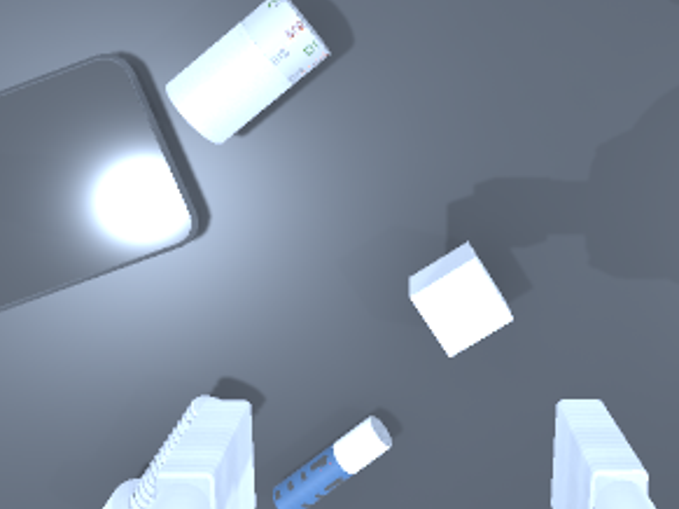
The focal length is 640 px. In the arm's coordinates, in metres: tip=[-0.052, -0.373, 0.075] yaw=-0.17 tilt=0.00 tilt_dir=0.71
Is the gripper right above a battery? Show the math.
Battery: at (332, 468)
Spot straight below the gripper: (405, 283)
Error right in the image ≈ -0.027 m
Error up in the image ≈ -0.071 m
Image right, in the arm's axes = (cos(yaw), sin(yaw)) = (cos(-0.17), sin(-0.17)) = (0.986, -0.169)
Image up, in the arm's axes = (-sin(yaw), cos(yaw)) = (0.169, 0.986)
Move = error right × image right + error up × image up = -0.027 × (0.986, -0.169) + (-0.071) × (0.169, 0.986) = (-0.039, -0.065) m
New position = tip + move = (-0.052, -0.373) + (-0.039, -0.065) = (-0.091, -0.438) m
Distance to move = √((-0.039)² + (-0.065)²) = 0.076 m
Lined up (within 0.02 m)? 0.076 ≥ 0.02, so no
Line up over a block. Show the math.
Block: at (458, 300)
Spot straight below the gripper: (405, 283)
Error right in the image ≈ 0.019 m
Error up in the image ≈ 0.001 m
Image right, in the arm's axes = (cos(yaw), sin(yaw)) = (cos(-0.17), sin(-0.17)) = (0.986, -0.169)
Image up, in the arm's axes = (-sin(yaw), cos(yaw)) = (0.169, 0.986)
Move = error right × image right + error up × image up = 0.019 × (0.986, -0.169) + 0.001 × (0.169, 0.986) = (0.019, -0.002) m
New position = tip + move = (-0.052, -0.373) + (0.019, -0.002) = (-0.033, -0.375) m
Distance to move = √(0.019² + (-0.002)²) = 0.019 m
Lined up already (within 0.02 m)? 0.019 < 0.02, so yes
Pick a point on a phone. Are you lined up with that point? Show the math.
Phone: at (1, 206)
Spot straight below the gripper: (405, 283)
Error right in the image ≈ -0.145 m
Error up in the image ≈ 0.030 m
Image right, in the arm's axes = (cos(yaw), sin(yaw)) = (cos(-0.17), sin(-0.17)) = (0.986, -0.169)
Image up, in the arm's axes = (-sin(yaw), cos(yaw)) = (0.169, 0.986)
Move = error right × image right + error up × image up = -0.145 × (0.986, -0.169) + 0.030 × (0.169, 0.986) = (-0.138, 0.054) m
New position = tip + move = (-0.052, -0.373) + (-0.138, 0.054) = (-0.190, -0.319) m
Distance to move = √((-0.138)² + 0.054²) = 0.148 m
Lined up (within 0.02 m)? 0.148 ≥ 0.02, so no
